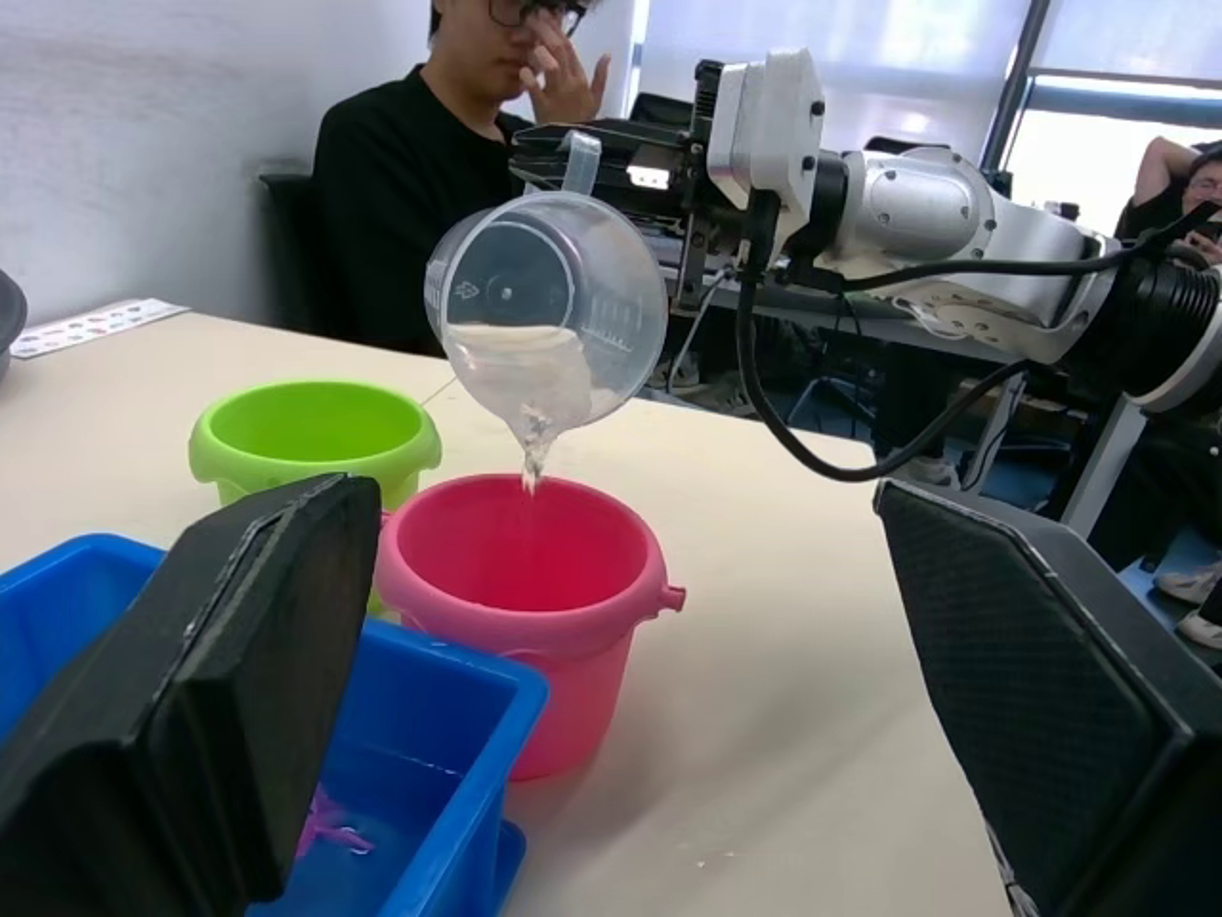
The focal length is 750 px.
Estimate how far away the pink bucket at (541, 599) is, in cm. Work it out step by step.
Actual size ≈ 12.2 cm
Edges: (456, 482), (615, 700)
Size in pixels = sqrt((615 - 456)^2 + (700 - 482)^2) = 270 px
Depth = focal length * actual size / size in pixels = 750 * 12.2 / 270 = 33.9 cm
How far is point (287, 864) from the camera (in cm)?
6.9
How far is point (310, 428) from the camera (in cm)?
44.2
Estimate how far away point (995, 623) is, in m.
0.07
